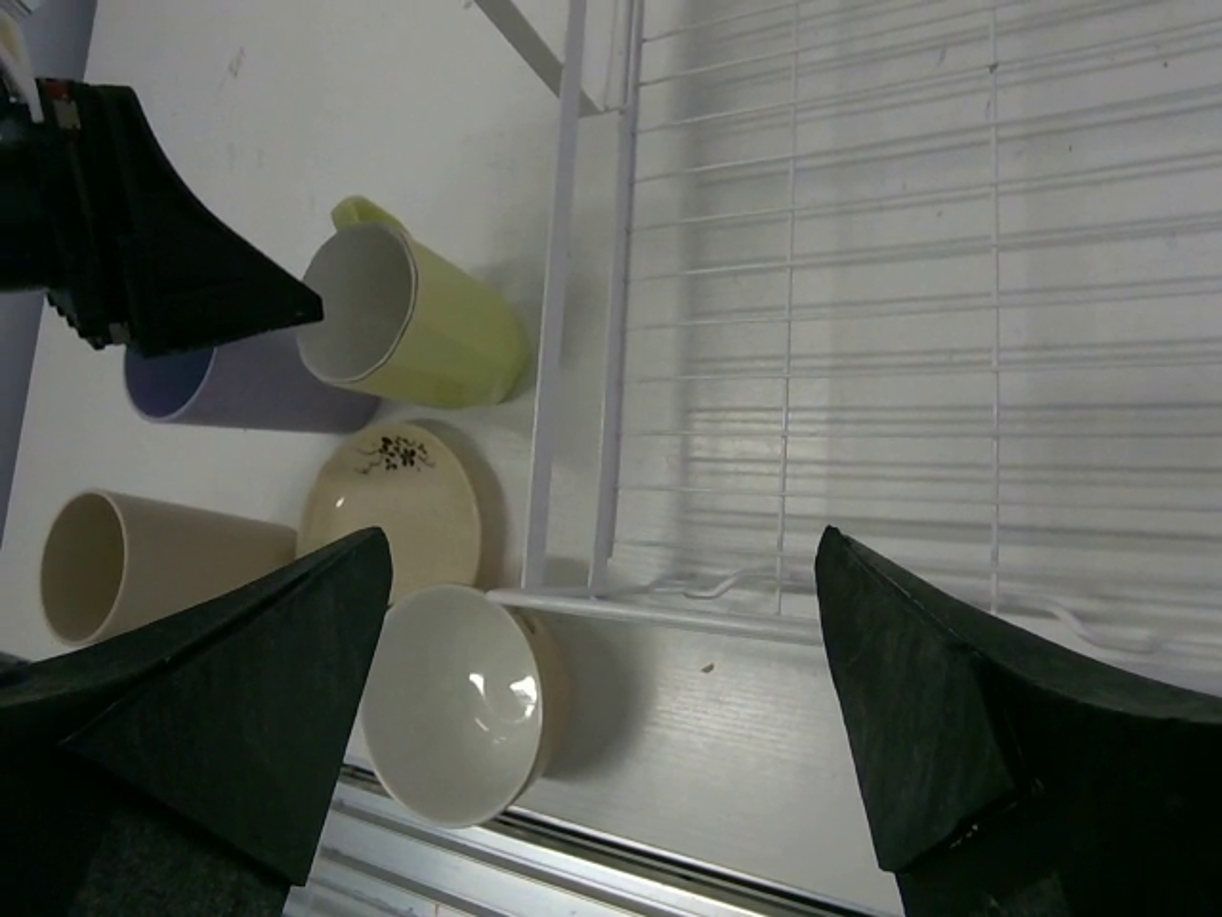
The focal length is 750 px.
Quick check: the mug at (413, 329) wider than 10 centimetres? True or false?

False

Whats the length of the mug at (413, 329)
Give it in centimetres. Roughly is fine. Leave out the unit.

12

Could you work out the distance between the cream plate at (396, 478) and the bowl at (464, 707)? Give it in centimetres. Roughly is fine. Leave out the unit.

15

